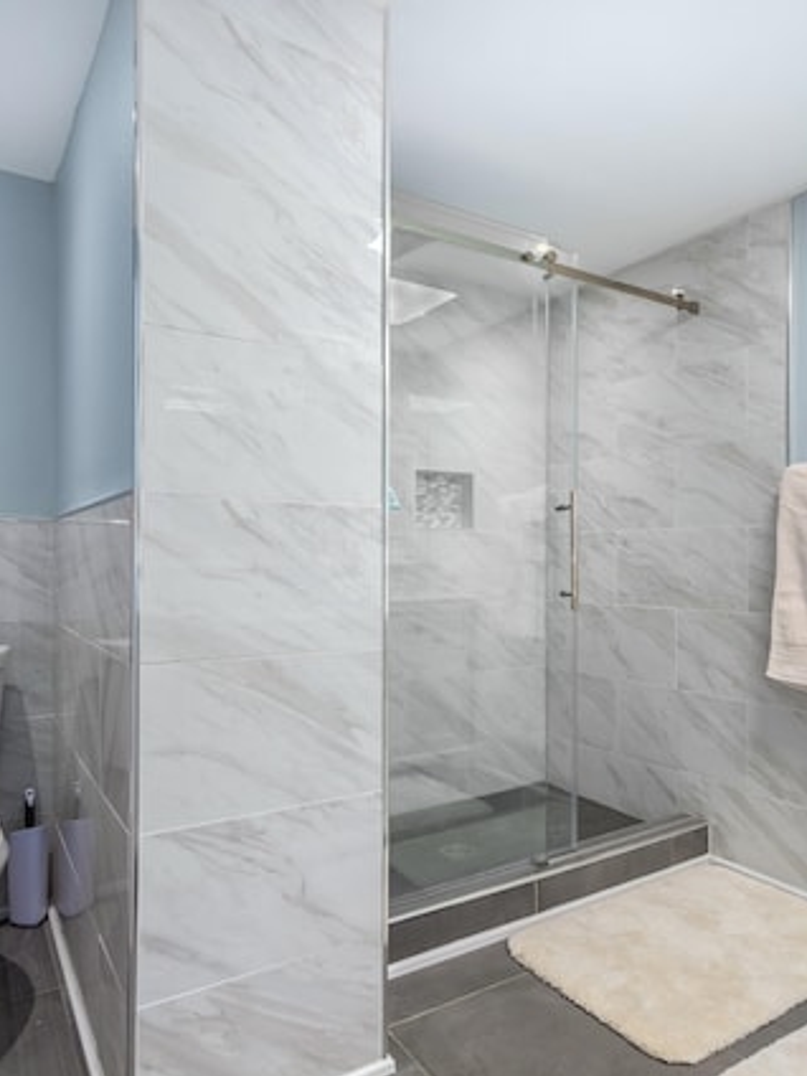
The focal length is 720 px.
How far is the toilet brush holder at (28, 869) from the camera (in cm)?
223.0
